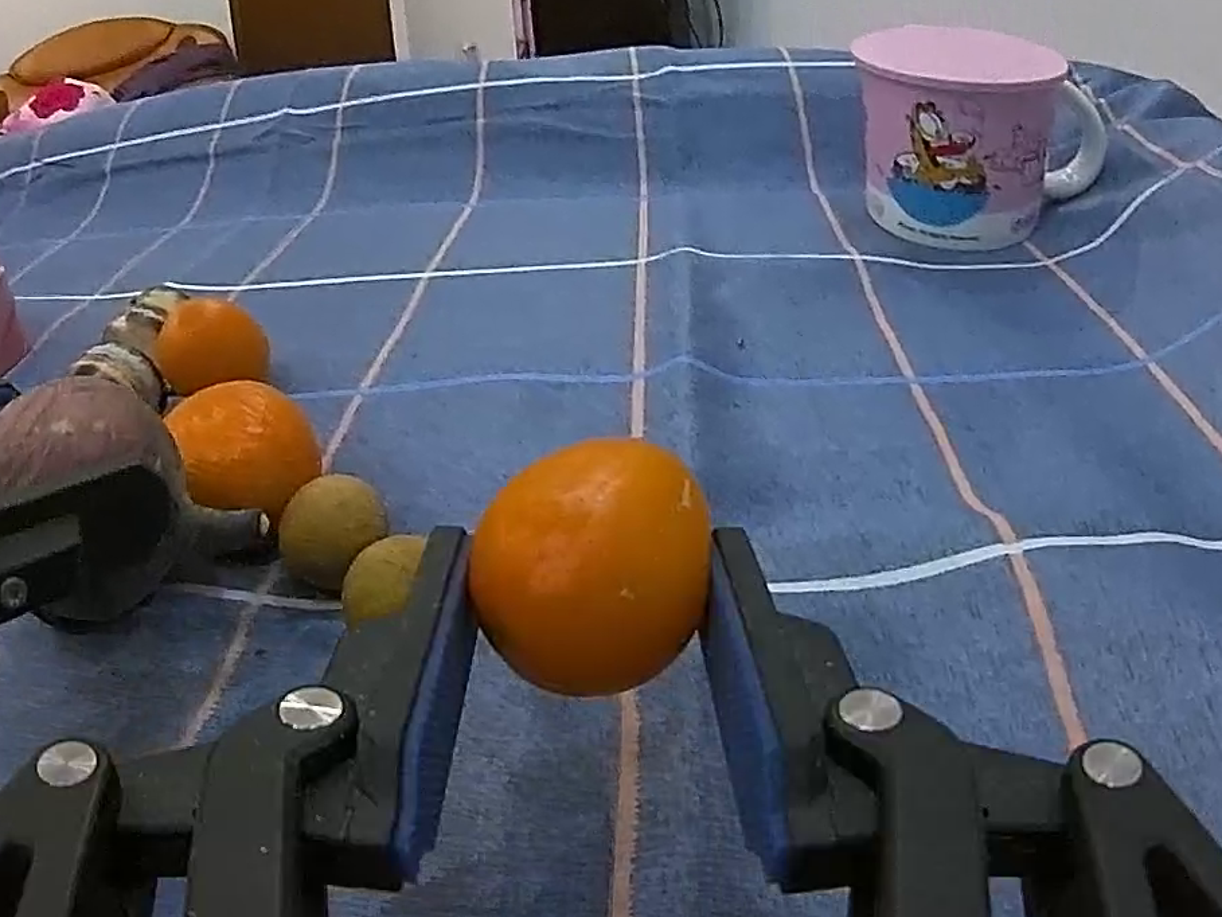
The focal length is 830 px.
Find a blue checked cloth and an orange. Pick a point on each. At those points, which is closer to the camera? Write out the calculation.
Blue checked cloth: at (1194, 476), depth ≈ 18.0 cm
Orange: at (589, 554), depth ≈ 10.2 cm
Comparison: 10.2 < 18.0
Closer: orange
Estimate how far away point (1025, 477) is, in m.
0.19
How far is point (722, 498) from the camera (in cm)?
19.9
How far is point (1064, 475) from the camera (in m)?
0.19
